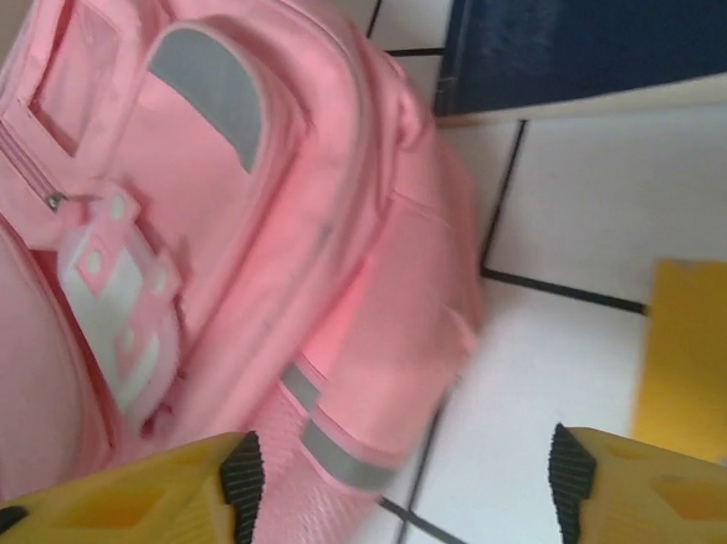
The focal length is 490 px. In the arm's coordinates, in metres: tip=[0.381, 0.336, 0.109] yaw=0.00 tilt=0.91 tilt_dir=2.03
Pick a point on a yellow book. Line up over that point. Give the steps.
Yellow book: at (717, 344)
Spot straight below the gripper: (539, 445)
Gap right in the picture ≈ 0.058 m
Gap up in the picture ≈ 0.027 m
Picture right, in the arm's axes = (cos(yaw), sin(yaw)) = (cos(0.00), sin(0.00)) = (1.000, 0.000)
Picture up, in the arm's axes = (-sin(yaw), cos(yaw)) = (0.000, 1.000)
Move = gap right × picture right + gap up × picture up = 0.058 × (1.000, 0.000) + 0.027 × (0.000, 1.000) = (0.058, 0.027) m
Target = tip + move = (0.381, 0.336) + (0.058, 0.027) = (0.439, 0.363) m
Length of the move = √(0.058² + 0.027²) = 0.064 m
Lined up to begin with (within 0.02 m)? 0.064 ≥ 0.02, so no
